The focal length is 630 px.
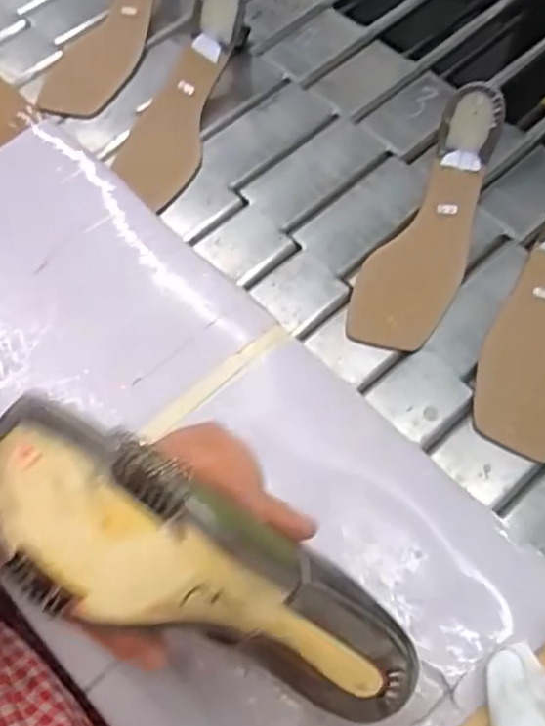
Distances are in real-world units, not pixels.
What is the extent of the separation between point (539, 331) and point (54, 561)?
1.303 feet

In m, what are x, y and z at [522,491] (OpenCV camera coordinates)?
(0.172, 0.092, 0.434)

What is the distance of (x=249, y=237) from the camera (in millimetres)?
544

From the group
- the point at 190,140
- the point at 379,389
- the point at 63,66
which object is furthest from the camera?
the point at 63,66

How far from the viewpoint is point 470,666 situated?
32.3 cm

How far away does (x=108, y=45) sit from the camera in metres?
0.649

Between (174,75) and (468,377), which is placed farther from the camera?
(174,75)

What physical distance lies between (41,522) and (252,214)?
0.373 meters

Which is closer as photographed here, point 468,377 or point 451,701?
point 451,701

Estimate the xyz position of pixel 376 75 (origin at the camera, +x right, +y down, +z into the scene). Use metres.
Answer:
(0.095, -0.261, 0.630)

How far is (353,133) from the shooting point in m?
0.597

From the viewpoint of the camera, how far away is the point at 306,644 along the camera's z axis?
263mm

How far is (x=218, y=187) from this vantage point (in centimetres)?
56.5

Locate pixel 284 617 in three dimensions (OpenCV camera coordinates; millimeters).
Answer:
(5, 110, 257)

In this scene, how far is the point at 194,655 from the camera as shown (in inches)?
13.43

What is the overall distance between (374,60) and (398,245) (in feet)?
0.722

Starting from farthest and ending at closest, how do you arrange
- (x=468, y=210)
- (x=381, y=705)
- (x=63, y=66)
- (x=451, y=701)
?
(x=63, y=66), (x=468, y=210), (x=451, y=701), (x=381, y=705)

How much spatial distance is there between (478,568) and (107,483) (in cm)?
24.7

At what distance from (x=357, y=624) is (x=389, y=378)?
9.46 inches

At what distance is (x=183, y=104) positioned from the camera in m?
0.596

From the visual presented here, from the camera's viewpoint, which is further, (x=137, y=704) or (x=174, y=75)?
(x=174, y=75)

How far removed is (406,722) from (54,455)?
0.759ft

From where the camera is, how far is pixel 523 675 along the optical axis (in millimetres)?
320
